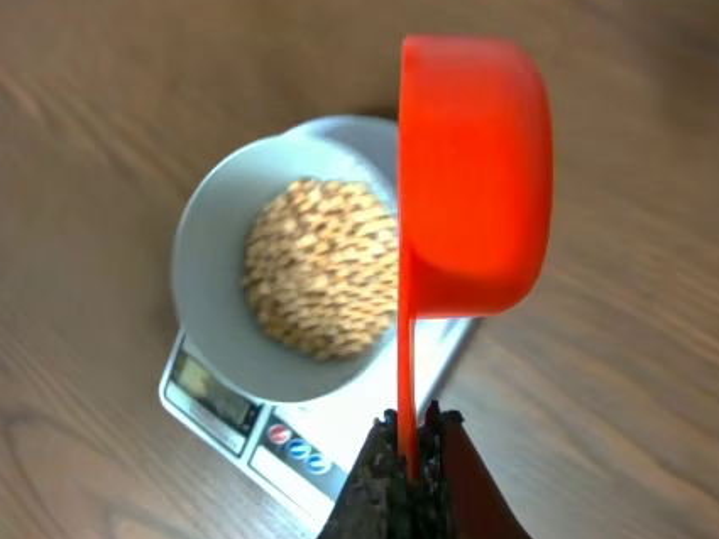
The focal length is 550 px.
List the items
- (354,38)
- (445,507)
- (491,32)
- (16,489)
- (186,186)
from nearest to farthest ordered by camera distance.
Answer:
1. (445,507)
2. (491,32)
3. (354,38)
4. (186,186)
5. (16,489)

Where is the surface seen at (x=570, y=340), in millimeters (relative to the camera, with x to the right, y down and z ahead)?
(109, 37, 275)

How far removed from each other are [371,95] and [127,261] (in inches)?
8.05

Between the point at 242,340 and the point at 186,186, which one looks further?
the point at 186,186

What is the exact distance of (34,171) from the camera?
0.426 meters

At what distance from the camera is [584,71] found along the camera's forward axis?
0.272 metres

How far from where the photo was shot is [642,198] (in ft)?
0.856

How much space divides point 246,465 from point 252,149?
0.633 ft

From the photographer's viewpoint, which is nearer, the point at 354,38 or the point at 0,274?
the point at 354,38

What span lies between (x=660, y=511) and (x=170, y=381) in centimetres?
28.7

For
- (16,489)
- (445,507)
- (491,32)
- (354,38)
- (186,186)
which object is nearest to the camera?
(445,507)

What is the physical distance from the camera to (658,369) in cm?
25.8

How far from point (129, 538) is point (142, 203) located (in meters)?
0.231

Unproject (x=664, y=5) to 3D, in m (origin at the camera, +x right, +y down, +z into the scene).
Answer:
(0.150, -0.130, 0.257)

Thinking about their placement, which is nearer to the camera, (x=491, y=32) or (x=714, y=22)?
(x=714, y=22)

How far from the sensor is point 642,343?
10.28 inches

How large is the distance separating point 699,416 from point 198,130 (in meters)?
0.333

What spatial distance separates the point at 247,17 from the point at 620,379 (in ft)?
1.005

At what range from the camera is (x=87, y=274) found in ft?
1.328

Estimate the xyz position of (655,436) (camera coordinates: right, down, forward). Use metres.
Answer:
(0.146, 0.083, 0.259)

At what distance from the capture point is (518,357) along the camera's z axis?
0.285 meters

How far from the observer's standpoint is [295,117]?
0.337 meters

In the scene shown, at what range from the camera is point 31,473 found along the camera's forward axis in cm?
42.8
